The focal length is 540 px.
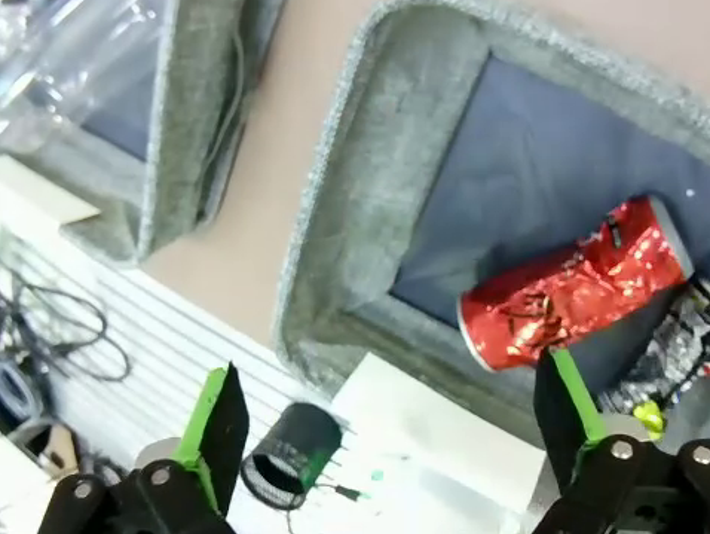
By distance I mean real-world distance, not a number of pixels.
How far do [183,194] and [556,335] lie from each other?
0.773 ft

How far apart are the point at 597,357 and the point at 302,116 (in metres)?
0.239

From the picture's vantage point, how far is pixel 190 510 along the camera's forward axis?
9.1 centimetres

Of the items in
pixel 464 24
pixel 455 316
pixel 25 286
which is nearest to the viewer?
pixel 464 24

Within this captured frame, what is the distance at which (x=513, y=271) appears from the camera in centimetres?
29.4

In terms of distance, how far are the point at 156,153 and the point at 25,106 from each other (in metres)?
0.241

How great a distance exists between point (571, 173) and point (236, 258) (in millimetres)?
239

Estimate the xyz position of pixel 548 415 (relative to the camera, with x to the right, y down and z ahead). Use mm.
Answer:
(48, 37, 126)

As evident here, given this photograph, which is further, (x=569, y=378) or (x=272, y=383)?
(x=272, y=383)

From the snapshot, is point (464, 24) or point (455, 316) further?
point (455, 316)

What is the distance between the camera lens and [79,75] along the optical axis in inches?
14.96

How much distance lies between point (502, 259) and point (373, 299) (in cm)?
8.7

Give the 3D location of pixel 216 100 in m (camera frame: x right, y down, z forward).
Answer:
(-0.083, -0.098, 0.306)

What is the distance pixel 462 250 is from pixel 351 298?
7.8cm

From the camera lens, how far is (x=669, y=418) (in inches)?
11.93

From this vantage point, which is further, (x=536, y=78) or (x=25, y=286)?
(x=25, y=286)

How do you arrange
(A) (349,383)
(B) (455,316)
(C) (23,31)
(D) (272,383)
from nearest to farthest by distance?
(A) (349,383)
(B) (455,316)
(C) (23,31)
(D) (272,383)

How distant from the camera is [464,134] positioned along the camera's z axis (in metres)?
0.293

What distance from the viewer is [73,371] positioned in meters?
0.756

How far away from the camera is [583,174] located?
279mm

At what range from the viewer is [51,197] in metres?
0.365

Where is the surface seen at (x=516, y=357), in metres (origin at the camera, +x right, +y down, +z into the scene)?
(0.088, 0.050, 0.285)

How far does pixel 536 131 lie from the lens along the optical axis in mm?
279
